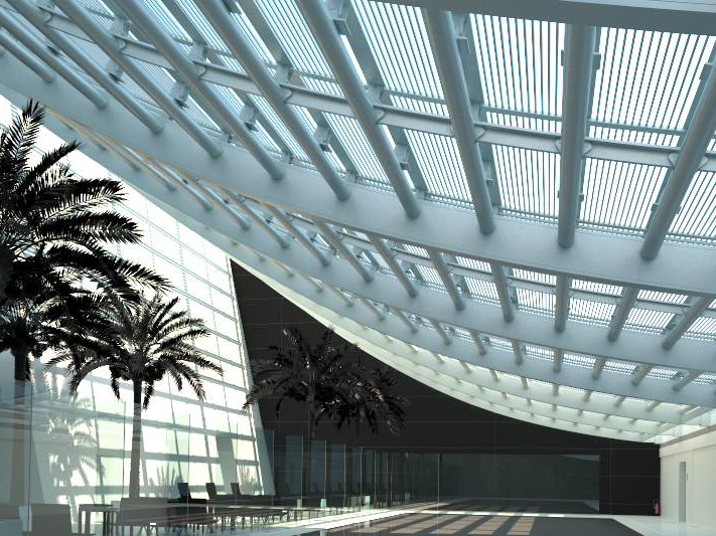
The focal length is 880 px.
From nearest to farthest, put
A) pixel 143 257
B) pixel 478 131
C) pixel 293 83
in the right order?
pixel 478 131 → pixel 293 83 → pixel 143 257

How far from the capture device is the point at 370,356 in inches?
1690

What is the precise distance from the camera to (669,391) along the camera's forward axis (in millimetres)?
21892

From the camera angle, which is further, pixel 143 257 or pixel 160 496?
pixel 143 257

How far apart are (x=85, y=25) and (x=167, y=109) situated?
193 centimetres

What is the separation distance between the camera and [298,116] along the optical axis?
9469mm

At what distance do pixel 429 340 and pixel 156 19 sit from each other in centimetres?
1607

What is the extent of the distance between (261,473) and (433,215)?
12262 millimetres

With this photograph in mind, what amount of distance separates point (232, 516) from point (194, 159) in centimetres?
1009

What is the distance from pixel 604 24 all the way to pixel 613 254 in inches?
235

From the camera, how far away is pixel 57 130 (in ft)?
66.1

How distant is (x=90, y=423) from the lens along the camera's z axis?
44.7ft

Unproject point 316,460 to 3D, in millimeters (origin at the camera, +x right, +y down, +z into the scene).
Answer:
(-1280, 5979, 27084)

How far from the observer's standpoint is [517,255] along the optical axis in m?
11.1

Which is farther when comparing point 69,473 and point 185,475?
point 185,475

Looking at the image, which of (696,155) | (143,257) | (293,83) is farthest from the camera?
(143,257)

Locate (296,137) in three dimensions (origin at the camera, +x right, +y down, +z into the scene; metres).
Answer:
(-0.66, -1.35, 9.78)

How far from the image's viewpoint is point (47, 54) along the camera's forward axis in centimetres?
1144

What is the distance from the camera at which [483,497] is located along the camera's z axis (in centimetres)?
3891

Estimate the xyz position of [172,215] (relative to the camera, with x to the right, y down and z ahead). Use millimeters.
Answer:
(-5347, -1473, 25897)

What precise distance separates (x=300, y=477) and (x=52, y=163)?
540 inches

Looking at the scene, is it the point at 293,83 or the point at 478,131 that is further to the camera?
the point at 293,83

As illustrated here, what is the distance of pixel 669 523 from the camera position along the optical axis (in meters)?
31.1
